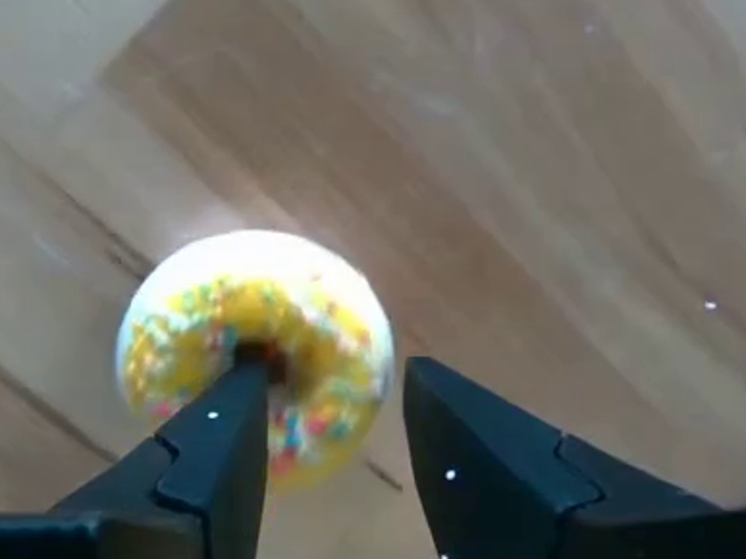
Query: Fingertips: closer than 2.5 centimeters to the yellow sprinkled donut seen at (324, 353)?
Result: Yes
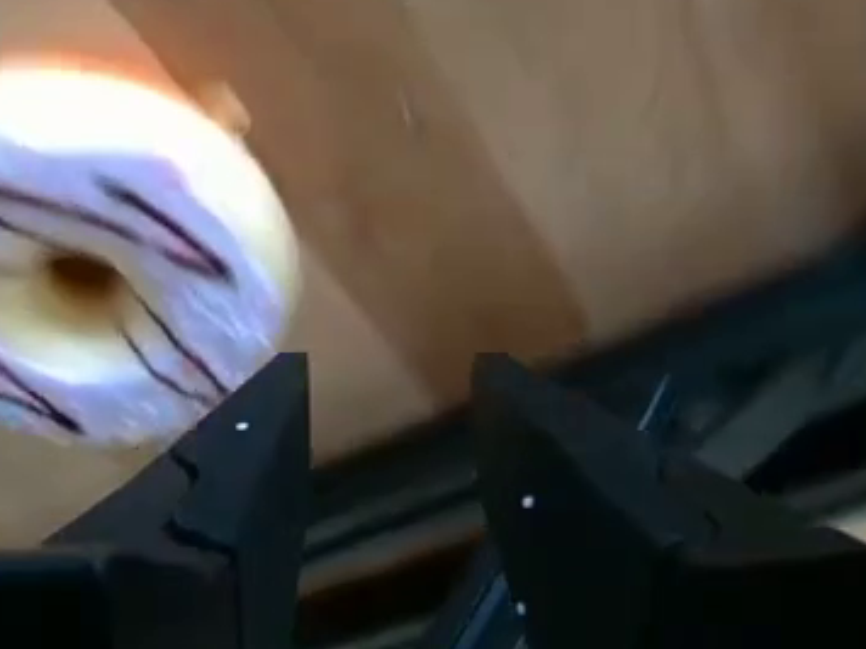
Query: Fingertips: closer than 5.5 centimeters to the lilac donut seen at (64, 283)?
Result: No
